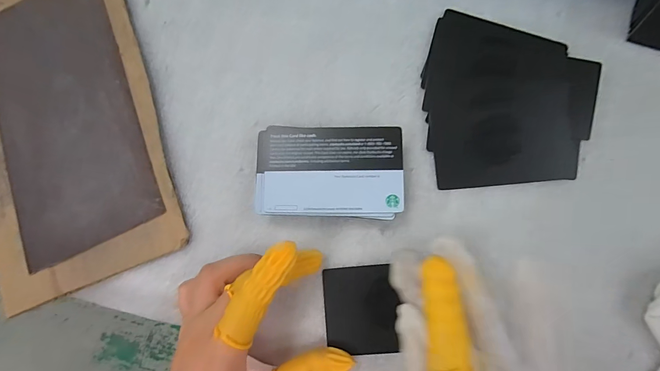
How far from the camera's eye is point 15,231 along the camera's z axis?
9.12 inches

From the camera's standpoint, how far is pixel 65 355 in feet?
3.292

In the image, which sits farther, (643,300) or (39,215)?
(39,215)

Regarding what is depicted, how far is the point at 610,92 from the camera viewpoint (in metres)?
0.223

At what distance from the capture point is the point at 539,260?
0.694ft

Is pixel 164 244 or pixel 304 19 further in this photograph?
pixel 304 19

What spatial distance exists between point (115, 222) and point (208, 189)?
0.209 ft

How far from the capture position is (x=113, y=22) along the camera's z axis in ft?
0.821

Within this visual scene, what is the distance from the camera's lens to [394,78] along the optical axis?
23.9 cm

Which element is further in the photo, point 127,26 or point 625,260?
point 127,26

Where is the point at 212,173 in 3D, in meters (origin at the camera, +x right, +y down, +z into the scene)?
(-0.082, -0.008, 0.239)

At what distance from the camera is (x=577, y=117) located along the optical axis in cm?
22.0

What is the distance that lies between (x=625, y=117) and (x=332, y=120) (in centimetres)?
18.9

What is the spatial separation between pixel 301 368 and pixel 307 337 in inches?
0.85

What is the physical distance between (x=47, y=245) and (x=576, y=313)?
0.338 metres

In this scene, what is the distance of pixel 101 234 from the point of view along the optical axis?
228 mm

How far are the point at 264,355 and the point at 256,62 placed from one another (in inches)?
8.02

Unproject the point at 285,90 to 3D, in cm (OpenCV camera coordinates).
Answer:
(-3.2, -6.8, 24.7)

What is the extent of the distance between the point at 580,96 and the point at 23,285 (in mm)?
383

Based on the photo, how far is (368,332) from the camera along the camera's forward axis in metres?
0.215

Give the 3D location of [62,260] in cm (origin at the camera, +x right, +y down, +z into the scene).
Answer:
(-17.6, 4.9, 22.8)
